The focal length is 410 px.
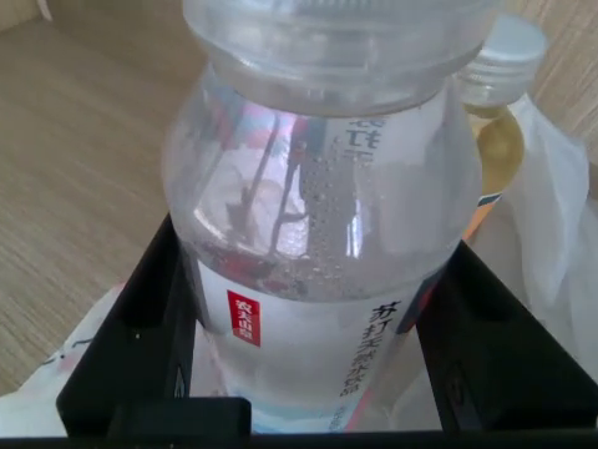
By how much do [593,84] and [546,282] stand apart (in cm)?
22.0

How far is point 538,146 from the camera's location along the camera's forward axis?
0.217 meters

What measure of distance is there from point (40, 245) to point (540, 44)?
296mm

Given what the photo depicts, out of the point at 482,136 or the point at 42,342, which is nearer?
the point at 482,136

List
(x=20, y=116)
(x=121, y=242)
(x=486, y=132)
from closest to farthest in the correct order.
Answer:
1. (x=486, y=132)
2. (x=121, y=242)
3. (x=20, y=116)

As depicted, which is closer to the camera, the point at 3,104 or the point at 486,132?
the point at 486,132

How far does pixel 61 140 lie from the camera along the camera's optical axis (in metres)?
0.321

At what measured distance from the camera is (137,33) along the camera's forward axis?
1.395 ft

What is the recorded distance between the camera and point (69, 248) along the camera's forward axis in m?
0.264

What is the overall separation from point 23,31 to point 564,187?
1.660 feet

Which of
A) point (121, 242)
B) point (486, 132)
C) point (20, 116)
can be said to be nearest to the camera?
point (486, 132)

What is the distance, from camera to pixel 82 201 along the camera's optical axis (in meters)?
0.288

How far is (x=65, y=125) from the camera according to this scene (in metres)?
0.332

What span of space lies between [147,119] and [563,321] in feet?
1.083

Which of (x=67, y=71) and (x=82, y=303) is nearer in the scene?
(x=82, y=303)

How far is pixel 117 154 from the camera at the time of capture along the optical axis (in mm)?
319

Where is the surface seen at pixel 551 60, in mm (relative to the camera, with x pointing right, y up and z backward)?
(203, 133, -347)

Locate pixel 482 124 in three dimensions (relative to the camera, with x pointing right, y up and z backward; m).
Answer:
(0.070, 0.038, -0.162)

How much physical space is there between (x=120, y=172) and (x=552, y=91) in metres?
0.366

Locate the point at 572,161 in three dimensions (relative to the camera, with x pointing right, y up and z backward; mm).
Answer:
(141, 33, -223)

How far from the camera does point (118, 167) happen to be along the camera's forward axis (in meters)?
0.312

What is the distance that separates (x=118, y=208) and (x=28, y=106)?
0.502 feet

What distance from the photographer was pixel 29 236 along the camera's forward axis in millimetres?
265
